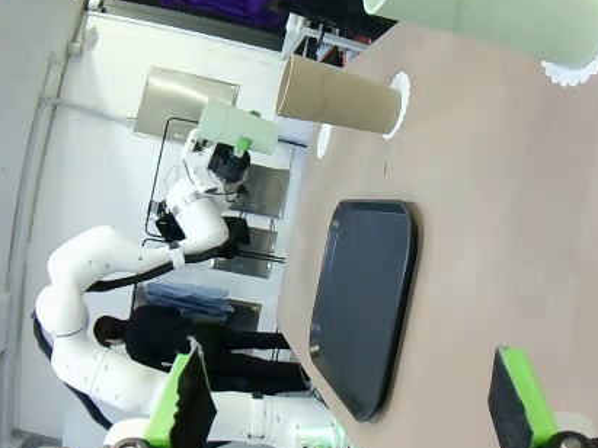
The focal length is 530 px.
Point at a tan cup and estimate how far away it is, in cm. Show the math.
Pixel: (317, 92)
Edges: (335, 123), (345, 71)
Apparent size = sqrt((345 - 335)^2 + (123 - 71)^2) = 53 px
Actual size ≈ 7.1 cm
Depth = focal length * actual size / apparent size = 530 * 7.1 / 53 = 71.0 cm
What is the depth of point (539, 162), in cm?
38.0
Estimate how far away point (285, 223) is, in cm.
446.4
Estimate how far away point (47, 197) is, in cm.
413.5
